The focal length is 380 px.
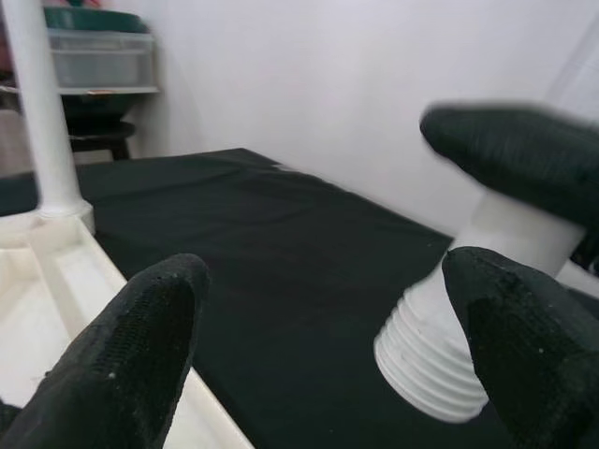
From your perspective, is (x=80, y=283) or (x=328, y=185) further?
(x=328, y=185)

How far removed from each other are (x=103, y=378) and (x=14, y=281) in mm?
384

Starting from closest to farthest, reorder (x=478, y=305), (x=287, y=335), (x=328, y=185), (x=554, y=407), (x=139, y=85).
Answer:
(x=554, y=407)
(x=478, y=305)
(x=287, y=335)
(x=328, y=185)
(x=139, y=85)

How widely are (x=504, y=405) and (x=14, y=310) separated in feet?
1.255

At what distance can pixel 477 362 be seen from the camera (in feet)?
0.275

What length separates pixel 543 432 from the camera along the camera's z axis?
64mm

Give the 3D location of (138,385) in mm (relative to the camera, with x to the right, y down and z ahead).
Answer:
(-27, 27, 63)

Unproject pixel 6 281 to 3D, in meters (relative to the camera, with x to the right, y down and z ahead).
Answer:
(-0.273, 0.053, 0.349)

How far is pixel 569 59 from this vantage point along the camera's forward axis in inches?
15.72

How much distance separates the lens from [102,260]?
1.259ft

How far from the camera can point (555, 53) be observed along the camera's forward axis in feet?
1.339

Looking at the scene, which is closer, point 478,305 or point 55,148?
point 478,305

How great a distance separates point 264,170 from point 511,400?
704 mm

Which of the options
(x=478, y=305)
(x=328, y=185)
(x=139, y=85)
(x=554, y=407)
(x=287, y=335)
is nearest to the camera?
(x=554, y=407)

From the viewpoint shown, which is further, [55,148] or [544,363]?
[55,148]

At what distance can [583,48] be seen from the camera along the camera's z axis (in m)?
0.389

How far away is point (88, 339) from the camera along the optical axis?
0.064 meters

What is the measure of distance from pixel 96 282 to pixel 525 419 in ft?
1.230

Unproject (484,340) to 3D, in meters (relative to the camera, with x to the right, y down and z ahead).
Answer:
(0.039, 0.025, 0.081)

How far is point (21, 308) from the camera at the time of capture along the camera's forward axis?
32.6 centimetres

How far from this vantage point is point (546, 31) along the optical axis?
1.346 feet

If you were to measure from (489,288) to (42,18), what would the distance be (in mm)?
469

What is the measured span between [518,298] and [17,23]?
46.9 centimetres
